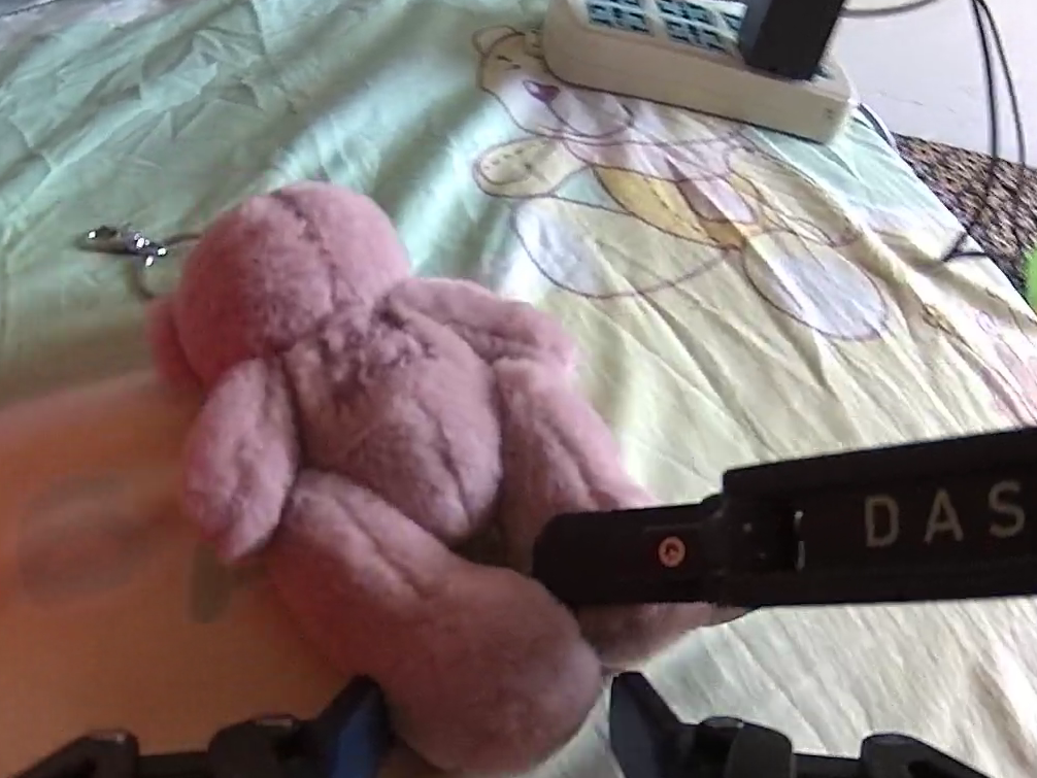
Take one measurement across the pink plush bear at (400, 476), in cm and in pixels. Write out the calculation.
Physical size ~ 9.3 cm
Edges: (280, 598), (554, 323)
Size in pixels = sqrt((554 - 280)**2 + (598 - 323)**2) = 388 px
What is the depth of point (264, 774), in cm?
8.7
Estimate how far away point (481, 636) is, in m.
0.138
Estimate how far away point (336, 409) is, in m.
0.165
